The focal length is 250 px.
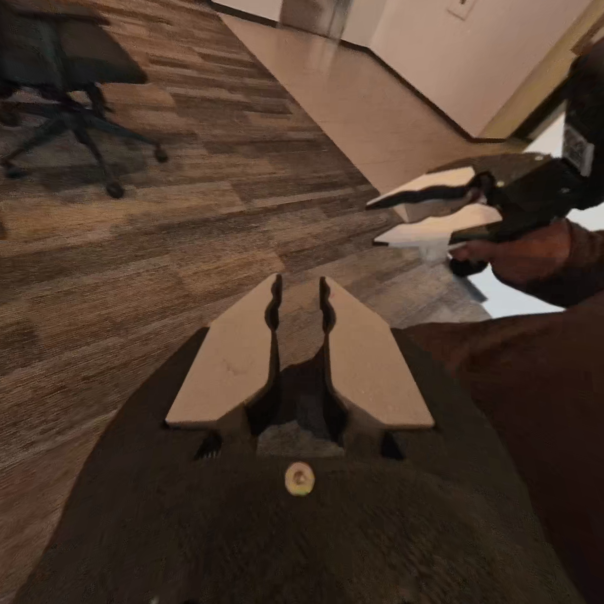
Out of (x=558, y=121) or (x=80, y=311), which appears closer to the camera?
(x=80, y=311)

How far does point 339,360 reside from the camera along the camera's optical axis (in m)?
0.082

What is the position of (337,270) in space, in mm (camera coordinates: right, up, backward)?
(210, 185, -1500)

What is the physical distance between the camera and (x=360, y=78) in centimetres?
354.5

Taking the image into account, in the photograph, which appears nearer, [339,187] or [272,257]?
[272,257]

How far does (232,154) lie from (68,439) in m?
1.720

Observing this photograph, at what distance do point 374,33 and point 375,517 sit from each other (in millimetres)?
6249

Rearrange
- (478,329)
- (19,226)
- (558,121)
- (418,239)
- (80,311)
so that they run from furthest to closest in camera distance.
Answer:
1. (558,121)
2. (19,226)
3. (80,311)
4. (478,329)
5. (418,239)

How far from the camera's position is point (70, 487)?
2.341ft

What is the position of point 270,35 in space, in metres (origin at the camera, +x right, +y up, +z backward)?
(-0.396, 3.332, -3.170)

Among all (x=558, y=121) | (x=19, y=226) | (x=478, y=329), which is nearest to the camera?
(x=478, y=329)

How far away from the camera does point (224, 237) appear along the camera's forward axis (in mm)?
1343

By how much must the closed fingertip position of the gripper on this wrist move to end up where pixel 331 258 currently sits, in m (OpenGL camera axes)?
(0.179, 0.251, -1.383)

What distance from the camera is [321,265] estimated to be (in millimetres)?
1474

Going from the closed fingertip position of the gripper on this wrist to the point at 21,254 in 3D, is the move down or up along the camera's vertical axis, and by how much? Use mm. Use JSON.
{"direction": "up", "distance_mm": 168}

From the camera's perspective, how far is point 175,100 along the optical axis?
70.93 inches

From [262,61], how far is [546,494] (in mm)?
3704

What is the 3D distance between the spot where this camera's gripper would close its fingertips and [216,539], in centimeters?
12.4

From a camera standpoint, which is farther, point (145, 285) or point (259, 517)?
point (145, 285)

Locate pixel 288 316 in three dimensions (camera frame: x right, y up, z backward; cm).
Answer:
(-6.8, -7.3, -123.2)

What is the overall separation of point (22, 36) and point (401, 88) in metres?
4.683

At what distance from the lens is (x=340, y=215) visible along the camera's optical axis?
5.845 feet

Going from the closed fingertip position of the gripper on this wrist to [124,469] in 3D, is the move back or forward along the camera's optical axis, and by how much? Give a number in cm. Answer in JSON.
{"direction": "back", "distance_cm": 9.8}

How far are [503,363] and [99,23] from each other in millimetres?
1391

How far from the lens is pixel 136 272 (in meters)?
1.087

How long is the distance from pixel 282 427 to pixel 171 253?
3.016ft

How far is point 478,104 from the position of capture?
11.569 ft
